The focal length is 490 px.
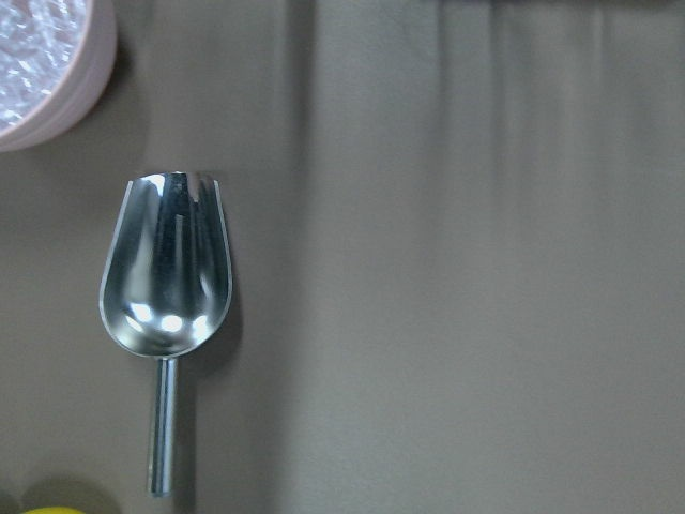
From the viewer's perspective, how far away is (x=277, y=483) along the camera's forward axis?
392 millimetres

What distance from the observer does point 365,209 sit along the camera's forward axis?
39.7cm

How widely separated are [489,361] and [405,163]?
17.0 cm

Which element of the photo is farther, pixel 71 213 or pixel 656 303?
pixel 71 213

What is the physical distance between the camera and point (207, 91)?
1.338ft

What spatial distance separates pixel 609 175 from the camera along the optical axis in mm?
388

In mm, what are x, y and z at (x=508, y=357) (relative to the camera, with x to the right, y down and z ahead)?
(129, 80, 387)

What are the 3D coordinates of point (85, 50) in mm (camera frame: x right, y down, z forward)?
(-173, -137, 331)

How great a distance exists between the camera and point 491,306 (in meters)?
0.389

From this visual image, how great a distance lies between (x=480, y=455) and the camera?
385 mm

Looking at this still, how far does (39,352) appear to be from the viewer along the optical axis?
1.333 ft

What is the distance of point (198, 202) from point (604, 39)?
0.348 m

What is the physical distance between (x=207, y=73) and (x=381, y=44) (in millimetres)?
145

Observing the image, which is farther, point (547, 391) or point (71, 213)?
point (71, 213)

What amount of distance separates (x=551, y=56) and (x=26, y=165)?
0.440 metres

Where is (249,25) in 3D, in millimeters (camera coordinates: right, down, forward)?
(-77, -190, 408)

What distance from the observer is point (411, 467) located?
0.387 meters

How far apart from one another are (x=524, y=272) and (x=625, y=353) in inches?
3.88

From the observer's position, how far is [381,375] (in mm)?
391

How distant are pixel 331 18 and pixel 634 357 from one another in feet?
1.182
